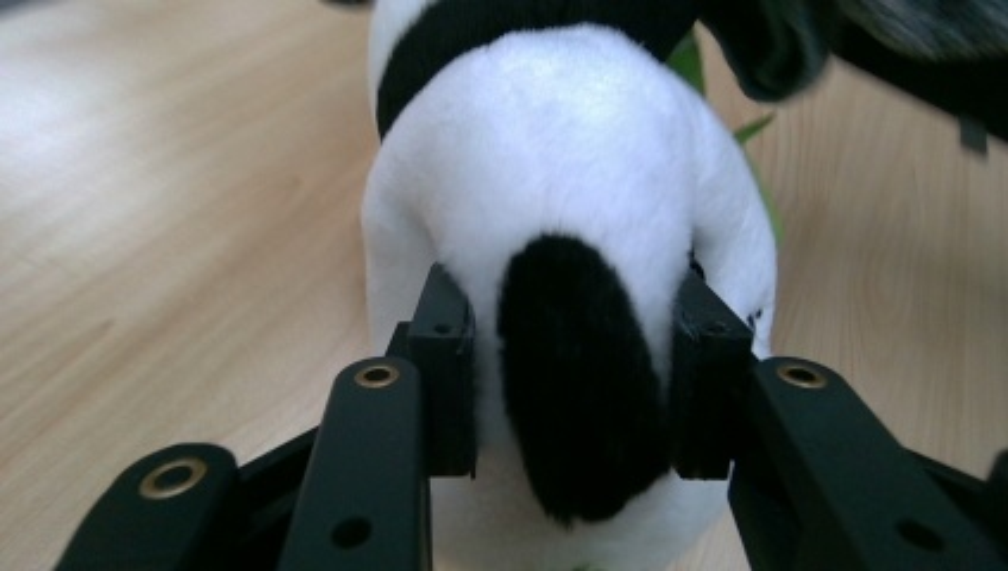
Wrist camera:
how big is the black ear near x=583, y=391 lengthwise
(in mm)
It comes to about 47mm.

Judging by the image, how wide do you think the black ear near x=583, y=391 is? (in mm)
Just about 25mm.

